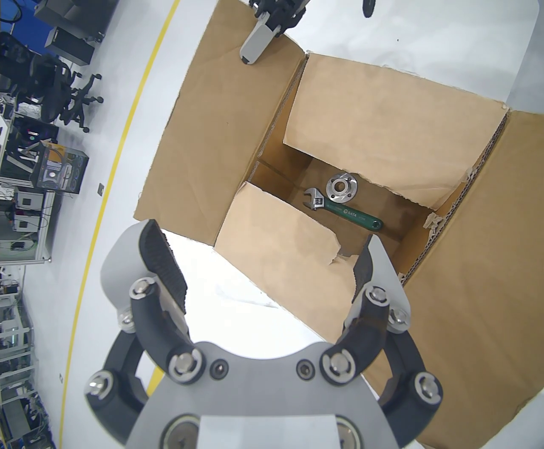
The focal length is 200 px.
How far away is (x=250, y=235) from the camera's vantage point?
0.291m

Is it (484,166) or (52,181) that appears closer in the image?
(484,166)

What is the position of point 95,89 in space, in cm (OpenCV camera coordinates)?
(-198.1, -160.6, 222.5)

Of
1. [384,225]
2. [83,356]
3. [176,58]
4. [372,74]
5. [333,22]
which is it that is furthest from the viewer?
[83,356]

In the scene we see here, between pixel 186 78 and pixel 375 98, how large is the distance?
0.226 meters

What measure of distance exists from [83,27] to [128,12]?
24.63 inches

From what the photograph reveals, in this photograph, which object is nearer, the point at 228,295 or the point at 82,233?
the point at 228,295

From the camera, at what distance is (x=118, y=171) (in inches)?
72.78

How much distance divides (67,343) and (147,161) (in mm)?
2398

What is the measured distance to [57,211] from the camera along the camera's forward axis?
2472mm

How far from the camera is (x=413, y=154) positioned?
21.5 cm

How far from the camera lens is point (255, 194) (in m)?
0.286

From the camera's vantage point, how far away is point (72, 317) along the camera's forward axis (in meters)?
2.136

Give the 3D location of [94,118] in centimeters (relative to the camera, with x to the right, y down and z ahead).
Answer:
(-192.0, -120.5, 216.8)

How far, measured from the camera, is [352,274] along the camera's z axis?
8.75 inches

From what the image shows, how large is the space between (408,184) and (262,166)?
0.639 feet

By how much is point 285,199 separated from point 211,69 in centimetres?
25.5

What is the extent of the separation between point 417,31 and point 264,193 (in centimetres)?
42.3

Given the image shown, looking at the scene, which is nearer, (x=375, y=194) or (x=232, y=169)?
(x=232, y=169)

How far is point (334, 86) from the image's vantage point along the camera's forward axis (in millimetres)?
252

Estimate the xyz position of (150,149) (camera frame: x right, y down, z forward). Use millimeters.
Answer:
(-936, -625, 1645)

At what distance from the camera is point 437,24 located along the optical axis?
316 millimetres

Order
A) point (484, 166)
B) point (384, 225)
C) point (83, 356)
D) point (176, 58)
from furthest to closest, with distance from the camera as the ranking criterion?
point (83, 356) > point (176, 58) > point (384, 225) > point (484, 166)
